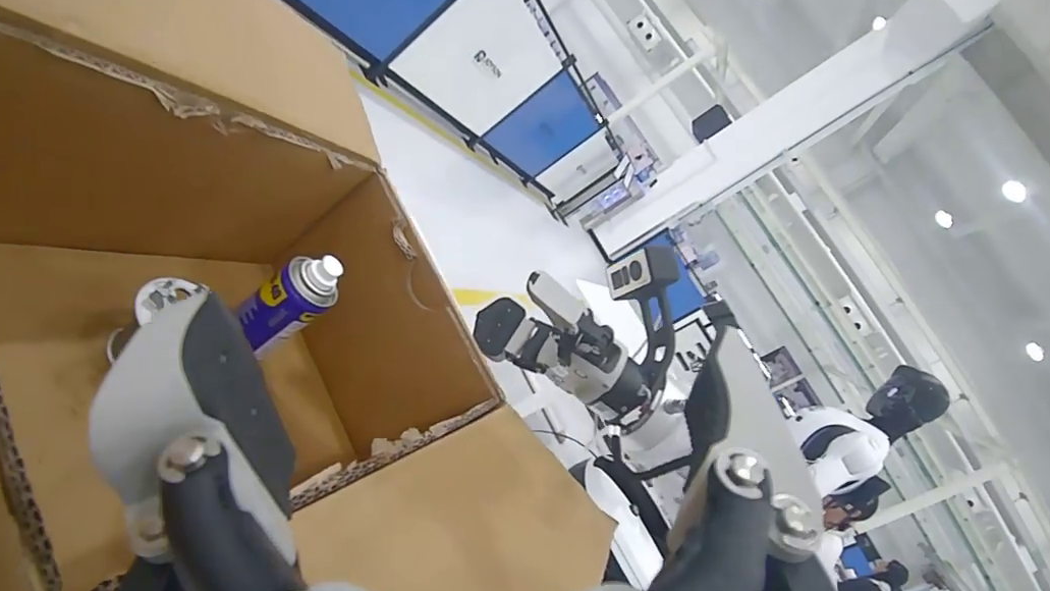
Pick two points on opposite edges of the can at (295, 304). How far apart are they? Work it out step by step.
Real span ≈ 4.2 cm
Edge pixels: (274, 276), (309, 322)
Apparent span = √((309 − 274)² + (322 − 276)²) = 58 px
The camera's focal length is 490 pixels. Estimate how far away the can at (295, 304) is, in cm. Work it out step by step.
Distance = focal length × real span / apparent span = 490 × 4.2 / 58 = 35.5 cm
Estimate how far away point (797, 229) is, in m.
6.163
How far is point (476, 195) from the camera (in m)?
3.796
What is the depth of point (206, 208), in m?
0.356
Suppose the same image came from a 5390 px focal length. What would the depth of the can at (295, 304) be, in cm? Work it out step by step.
Distance = focal length × real span / apparent span = 5390 × 4.2 / 58 = 390.3 cm
